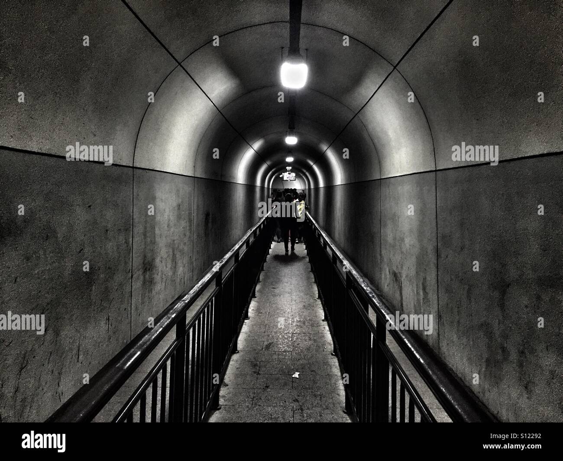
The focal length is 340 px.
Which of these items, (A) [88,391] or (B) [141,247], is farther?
(B) [141,247]

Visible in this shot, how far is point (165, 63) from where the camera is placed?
4008 millimetres

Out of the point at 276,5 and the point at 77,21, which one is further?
the point at 276,5

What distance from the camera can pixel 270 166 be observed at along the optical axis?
1823cm

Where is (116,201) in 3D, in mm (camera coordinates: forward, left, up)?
(3875, 1866, 326)

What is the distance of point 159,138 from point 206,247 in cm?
332

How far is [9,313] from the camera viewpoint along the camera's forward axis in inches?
91.4

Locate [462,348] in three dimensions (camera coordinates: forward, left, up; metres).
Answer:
(3.48, -1.84, -1.20)

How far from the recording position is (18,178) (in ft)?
7.85

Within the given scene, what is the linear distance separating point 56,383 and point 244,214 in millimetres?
10464

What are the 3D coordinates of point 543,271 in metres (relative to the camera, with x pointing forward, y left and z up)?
(2.31, -1.77, -0.27)

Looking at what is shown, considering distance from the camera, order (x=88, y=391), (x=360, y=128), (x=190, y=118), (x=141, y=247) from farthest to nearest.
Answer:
(x=360, y=128) → (x=190, y=118) → (x=141, y=247) → (x=88, y=391)

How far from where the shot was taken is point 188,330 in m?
2.27

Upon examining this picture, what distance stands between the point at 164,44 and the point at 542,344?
4375 mm

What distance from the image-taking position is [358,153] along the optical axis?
8.21 meters

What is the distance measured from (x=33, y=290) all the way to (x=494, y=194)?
12.4ft

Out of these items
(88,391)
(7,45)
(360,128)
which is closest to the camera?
(88,391)

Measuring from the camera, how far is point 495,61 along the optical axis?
2619mm

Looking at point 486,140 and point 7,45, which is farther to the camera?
point 486,140

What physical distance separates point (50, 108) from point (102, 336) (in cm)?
231

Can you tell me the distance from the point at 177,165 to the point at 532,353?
17.5ft

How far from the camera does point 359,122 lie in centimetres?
681

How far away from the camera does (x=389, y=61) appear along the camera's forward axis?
428cm
